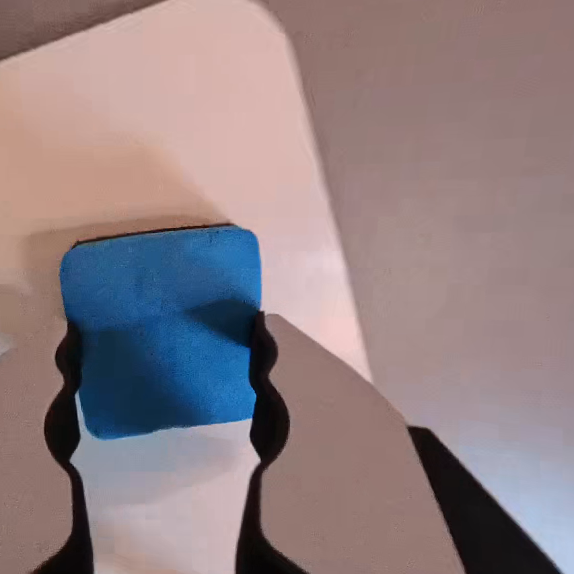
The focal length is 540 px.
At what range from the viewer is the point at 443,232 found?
176 millimetres

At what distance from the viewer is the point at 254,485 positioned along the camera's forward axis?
7.9 cm

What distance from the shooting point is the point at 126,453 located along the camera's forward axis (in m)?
0.156

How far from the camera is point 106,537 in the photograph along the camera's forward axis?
0.519ft

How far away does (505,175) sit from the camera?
0.179 m

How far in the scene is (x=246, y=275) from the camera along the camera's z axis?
0.138 metres

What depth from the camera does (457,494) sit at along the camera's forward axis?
3.31 inches
